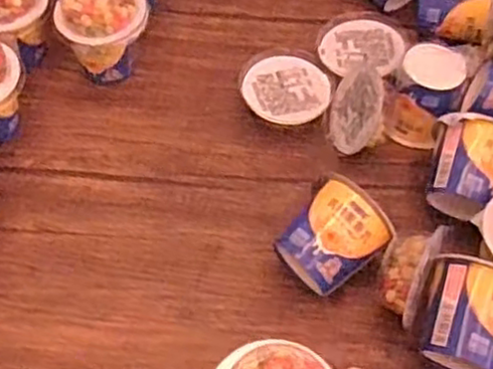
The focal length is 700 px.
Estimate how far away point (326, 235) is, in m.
0.44
